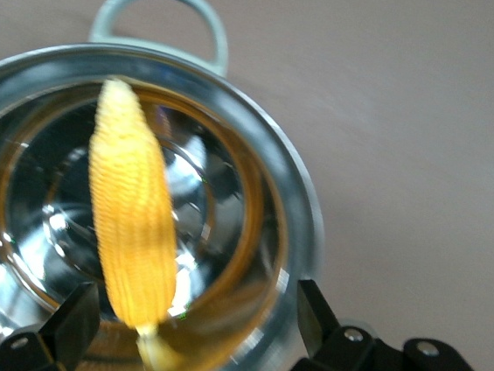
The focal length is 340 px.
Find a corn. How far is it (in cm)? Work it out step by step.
Pixel: (130, 199)
Edges: (92, 211), (170, 201)
Span in the image = √((170 - 92)² + (211 - 201)²) = 79 px
Physical span ≈ 4.7 cm
Depth = focal length · physical span / span in the image = 340 · 4.7 / 79 = 20.2 cm
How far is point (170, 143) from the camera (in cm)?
25.0
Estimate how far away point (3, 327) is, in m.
0.227
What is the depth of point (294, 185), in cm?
19.4
